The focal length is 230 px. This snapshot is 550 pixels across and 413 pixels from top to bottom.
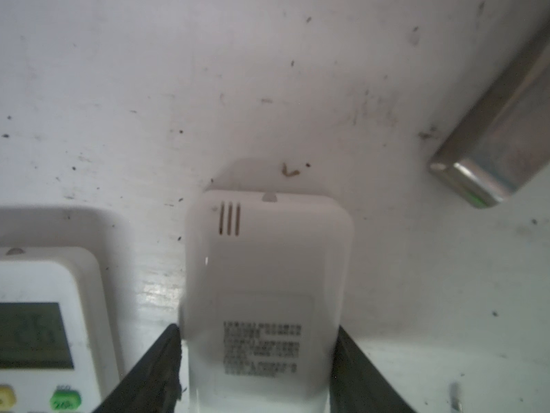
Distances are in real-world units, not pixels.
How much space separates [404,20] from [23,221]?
14.8 cm

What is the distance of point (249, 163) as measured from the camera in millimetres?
82

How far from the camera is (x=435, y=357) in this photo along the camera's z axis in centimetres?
10.8

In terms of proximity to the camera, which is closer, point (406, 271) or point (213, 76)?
point (213, 76)

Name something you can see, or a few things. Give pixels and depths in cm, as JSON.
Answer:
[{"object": "face-down remote", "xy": [265, 257], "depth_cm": 7.3}]

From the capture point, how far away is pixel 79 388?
8.3 centimetres

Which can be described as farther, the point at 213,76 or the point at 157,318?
the point at 157,318

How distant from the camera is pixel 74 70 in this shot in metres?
0.069

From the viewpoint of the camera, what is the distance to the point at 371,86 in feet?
0.260

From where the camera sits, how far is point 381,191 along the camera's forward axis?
88mm

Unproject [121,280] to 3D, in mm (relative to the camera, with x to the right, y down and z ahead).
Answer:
(-63, 28, 90)

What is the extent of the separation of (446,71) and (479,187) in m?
0.036

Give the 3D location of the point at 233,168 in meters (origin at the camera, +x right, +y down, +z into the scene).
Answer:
(-0.015, -0.013, 0.082)

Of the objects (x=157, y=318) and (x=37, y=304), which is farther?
(x=157, y=318)

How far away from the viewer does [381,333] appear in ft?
0.340

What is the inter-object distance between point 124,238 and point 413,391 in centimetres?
14.0

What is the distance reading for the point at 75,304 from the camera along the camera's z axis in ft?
0.246

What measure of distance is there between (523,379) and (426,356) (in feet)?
0.147
